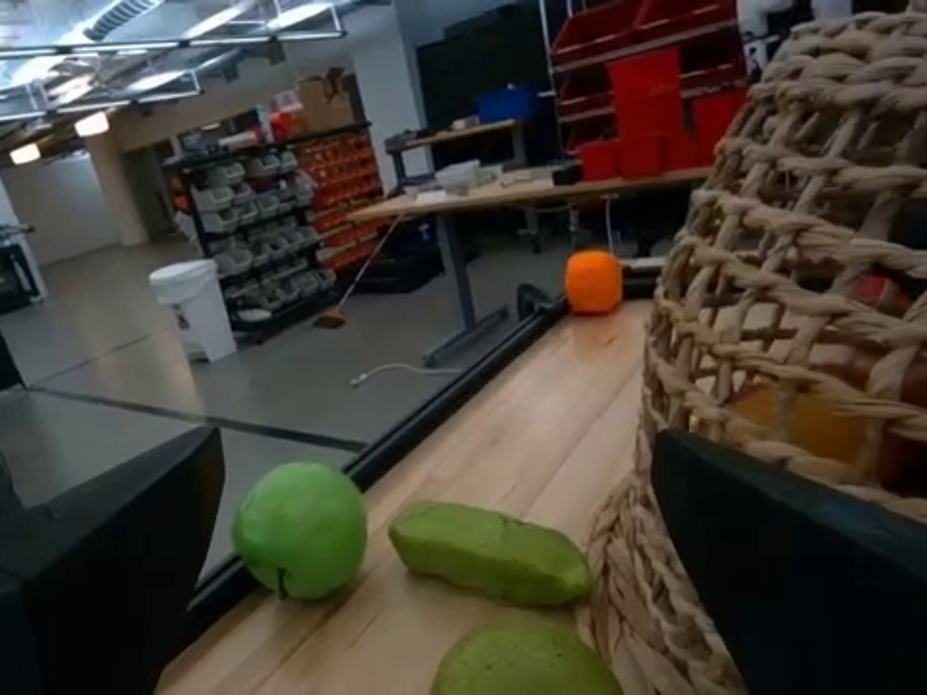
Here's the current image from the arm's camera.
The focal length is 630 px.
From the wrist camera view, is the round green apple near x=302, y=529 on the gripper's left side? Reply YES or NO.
YES

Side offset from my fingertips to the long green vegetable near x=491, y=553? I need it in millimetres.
right: 40 mm

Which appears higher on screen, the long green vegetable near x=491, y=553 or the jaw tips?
the jaw tips

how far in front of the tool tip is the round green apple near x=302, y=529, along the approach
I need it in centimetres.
around 20.2 cm

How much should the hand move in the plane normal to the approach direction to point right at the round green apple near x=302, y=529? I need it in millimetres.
left: 64 mm / down: 160 mm

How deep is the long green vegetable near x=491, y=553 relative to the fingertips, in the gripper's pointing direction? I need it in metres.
around 0.179 m

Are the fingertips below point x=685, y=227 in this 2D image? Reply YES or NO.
YES

